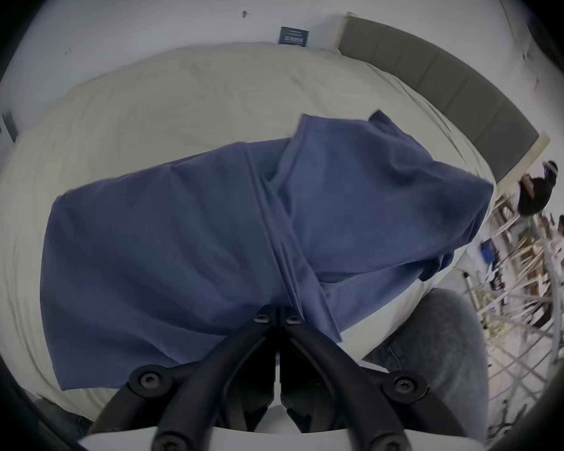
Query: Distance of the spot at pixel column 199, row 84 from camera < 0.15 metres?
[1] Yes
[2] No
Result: 2
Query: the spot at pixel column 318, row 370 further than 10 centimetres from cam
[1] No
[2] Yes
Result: 1
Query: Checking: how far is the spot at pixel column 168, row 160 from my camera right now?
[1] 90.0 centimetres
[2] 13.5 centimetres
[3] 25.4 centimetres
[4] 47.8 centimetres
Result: 2
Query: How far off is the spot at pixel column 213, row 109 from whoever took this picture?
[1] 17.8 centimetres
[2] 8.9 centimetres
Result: 1
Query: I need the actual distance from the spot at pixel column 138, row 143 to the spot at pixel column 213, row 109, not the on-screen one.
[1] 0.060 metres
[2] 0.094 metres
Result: 2
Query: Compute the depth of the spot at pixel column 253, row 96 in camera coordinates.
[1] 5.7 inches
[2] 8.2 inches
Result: 2
